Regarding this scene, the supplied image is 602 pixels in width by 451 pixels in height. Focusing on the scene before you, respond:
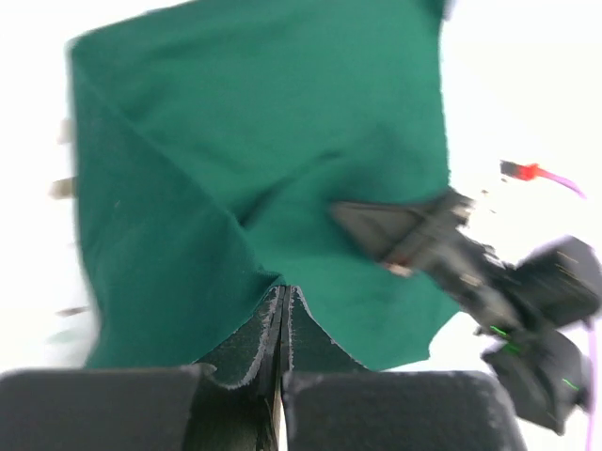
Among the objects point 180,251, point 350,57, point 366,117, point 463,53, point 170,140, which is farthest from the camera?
point 463,53

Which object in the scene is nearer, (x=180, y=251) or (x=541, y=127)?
(x=180, y=251)

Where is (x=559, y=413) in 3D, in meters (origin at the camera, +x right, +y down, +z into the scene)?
(0.216, 0.159, 0.311)

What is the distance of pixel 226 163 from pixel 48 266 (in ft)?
0.509

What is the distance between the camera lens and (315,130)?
0.370 m

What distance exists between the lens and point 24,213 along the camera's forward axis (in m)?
0.242

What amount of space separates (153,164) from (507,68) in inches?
18.49

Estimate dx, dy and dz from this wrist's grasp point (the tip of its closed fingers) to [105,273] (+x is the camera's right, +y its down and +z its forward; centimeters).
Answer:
(-13.1, 0.7, 10.3)

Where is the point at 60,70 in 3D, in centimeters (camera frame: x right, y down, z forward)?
(-15.7, -10.1, 23.1)

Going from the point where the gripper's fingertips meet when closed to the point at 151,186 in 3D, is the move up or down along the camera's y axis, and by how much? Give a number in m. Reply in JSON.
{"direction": "up", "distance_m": 0.052}

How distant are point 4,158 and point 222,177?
150 mm

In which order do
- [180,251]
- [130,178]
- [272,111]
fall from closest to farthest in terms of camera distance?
[180,251] < [130,178] < [272,111]

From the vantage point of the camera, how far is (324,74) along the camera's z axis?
0.358m

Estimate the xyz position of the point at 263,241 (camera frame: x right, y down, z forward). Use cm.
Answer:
(-4.2, 1.2, 35.5)

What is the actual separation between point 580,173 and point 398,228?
52.8 centimetres

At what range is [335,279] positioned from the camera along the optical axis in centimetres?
41.5

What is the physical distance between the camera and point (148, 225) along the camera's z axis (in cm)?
23.4

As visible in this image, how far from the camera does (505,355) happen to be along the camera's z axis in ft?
1.057

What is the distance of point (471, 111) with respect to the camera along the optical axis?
53.4cm

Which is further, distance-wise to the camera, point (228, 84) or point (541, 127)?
point (541, 127)

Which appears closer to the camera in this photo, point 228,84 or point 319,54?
point 228,84

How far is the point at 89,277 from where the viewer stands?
0.272 m

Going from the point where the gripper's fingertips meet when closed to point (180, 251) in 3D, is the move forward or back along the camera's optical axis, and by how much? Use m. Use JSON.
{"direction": "forward", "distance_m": 0.072}

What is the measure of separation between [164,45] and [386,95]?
0.809 feet

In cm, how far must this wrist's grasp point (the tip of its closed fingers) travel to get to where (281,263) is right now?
21.8

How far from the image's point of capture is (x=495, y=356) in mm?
327

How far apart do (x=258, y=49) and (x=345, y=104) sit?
113 mm
